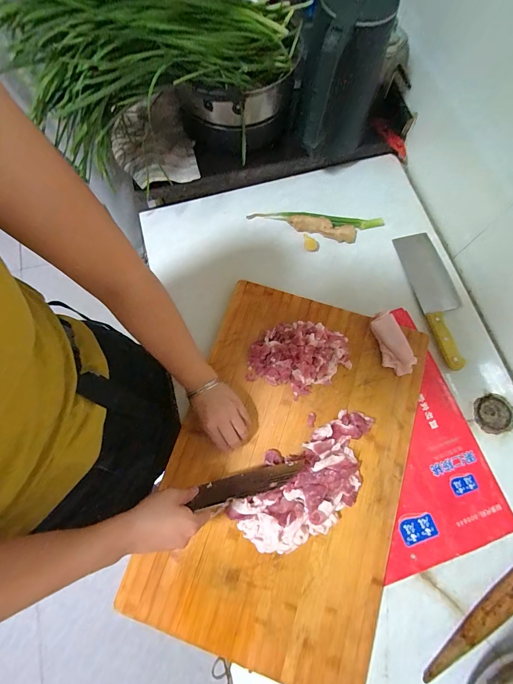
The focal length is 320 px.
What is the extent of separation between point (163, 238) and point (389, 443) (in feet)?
1.984

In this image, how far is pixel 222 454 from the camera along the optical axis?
20.79 inches

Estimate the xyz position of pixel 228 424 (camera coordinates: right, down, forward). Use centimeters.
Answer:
(-4.3, 12.7, 48.5)

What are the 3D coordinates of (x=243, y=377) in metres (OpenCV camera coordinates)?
(-0.024, 0.063, 0.561)

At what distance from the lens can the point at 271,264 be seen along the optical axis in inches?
26.33

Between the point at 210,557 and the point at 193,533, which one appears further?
the point at 210,557

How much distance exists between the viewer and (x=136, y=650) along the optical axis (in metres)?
1.038

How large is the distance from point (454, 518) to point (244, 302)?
506 mm

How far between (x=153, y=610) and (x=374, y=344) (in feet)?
1.773

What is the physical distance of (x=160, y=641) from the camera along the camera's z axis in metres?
1.059

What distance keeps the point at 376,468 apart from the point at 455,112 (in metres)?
0.701

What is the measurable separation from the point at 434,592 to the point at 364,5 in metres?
0.946

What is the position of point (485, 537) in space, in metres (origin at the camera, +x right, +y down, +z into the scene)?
(0.363, 0.309, 0.501)

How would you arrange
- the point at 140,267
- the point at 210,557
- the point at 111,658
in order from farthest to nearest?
1. the point at 111,658
2. the point at 210,557
3. the point at 140,267

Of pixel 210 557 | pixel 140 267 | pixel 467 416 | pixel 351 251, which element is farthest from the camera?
pixel 351 251

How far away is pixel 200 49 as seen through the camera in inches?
19.38

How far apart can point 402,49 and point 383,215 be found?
11.69 inches

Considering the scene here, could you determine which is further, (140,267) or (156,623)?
(156,623)

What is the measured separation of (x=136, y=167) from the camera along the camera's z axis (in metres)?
0.628

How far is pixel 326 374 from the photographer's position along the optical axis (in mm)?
551

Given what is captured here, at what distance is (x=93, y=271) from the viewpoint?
305 mm

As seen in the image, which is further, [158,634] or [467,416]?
[158,634]

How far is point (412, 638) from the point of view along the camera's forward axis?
1.548 feet
